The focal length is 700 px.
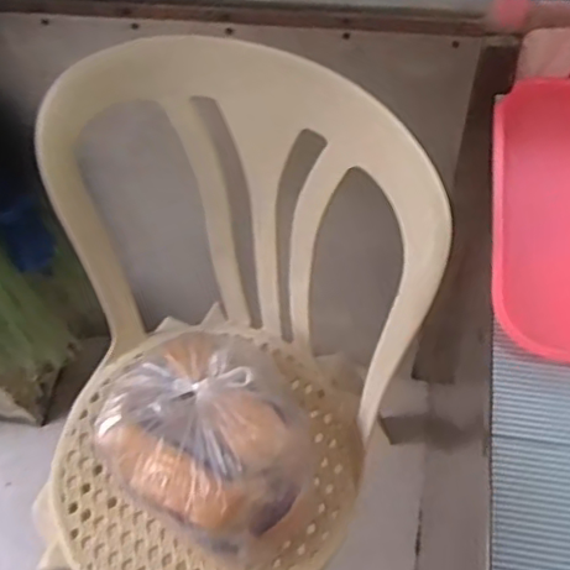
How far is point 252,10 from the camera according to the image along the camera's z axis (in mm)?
701

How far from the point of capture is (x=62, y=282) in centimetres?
113.4

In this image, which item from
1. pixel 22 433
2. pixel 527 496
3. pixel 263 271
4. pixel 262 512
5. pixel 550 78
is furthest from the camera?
pixel 22 433

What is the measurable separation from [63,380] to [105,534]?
1.630 feet

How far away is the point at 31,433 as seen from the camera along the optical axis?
54.17 inches

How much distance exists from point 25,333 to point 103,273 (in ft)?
1.052

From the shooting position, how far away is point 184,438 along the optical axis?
76.8cm

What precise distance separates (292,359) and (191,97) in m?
0.398

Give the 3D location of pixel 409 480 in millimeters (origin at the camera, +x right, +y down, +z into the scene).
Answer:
(214, 334, 1204)

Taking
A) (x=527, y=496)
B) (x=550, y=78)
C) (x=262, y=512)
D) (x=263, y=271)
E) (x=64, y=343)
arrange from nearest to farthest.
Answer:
(x=527, y=496) → (x=550, y=78) → (x=262, y=512) → (x=263, y=271) → (x=64, y=343)

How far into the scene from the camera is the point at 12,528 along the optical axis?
132.1 cm

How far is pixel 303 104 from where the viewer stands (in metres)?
0.631

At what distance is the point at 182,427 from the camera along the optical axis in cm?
77.6

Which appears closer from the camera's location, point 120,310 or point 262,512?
point 262,512

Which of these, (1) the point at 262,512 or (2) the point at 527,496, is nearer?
(2) the point at 527,496

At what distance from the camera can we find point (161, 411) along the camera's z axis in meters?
0.751

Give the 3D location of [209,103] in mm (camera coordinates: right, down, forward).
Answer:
(-73, -176, 677)

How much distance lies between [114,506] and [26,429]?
0.587 m

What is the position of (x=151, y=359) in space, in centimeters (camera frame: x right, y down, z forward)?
(-16.0, 8.9, 84.5)

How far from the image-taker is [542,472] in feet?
1.780

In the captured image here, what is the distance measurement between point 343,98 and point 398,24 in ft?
0.422

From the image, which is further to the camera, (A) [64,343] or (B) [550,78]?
(A) [64,343]

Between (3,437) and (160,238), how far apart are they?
566 millimetres
